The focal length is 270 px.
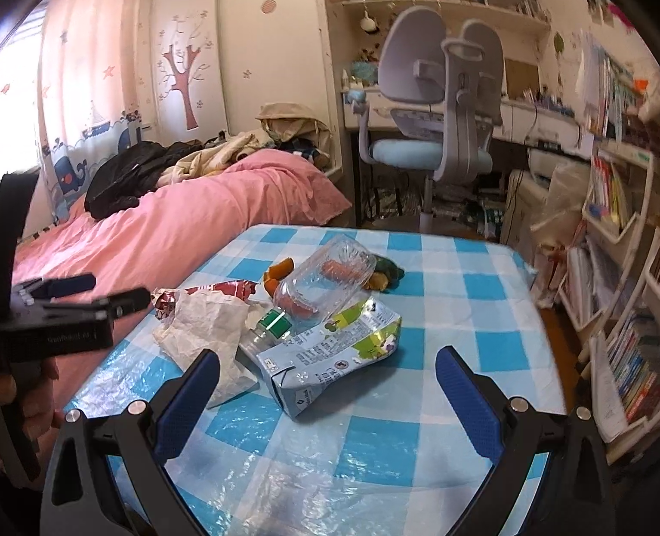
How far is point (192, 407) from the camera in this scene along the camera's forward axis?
79mm

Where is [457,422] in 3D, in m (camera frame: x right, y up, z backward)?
(0.106, -0.126, -0.172)

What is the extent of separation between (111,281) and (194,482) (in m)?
0.337

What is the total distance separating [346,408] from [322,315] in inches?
3.64

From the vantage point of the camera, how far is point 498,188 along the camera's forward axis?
134.6cm

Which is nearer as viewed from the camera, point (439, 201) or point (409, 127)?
point (409, 127)

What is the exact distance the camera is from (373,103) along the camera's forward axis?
1.102 metres

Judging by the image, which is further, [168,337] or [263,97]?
[263,97]

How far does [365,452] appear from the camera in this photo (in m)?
0.164

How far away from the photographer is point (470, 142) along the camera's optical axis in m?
0.559

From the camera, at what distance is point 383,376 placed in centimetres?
22.7

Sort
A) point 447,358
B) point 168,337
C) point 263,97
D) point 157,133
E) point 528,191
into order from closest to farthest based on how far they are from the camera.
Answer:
1. point 447,358
2. point 168,337
3. point 528,191
4. point 263,97
5. point 157,133

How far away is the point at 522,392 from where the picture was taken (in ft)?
0.580

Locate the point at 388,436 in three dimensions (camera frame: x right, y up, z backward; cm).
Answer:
(4.6, -13.2, -17.4)

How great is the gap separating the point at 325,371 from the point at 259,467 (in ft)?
0.319

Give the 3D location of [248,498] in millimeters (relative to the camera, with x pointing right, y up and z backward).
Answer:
(-59, -167, -130)

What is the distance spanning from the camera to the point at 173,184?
31.40 inches

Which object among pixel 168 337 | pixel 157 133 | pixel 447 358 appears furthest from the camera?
pixel 157 133

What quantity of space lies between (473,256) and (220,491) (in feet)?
1.444

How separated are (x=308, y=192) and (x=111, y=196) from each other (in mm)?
817

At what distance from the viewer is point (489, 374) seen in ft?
0.675

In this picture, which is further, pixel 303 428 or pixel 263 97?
pixel 263 97

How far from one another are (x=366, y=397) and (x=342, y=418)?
0.030 meters
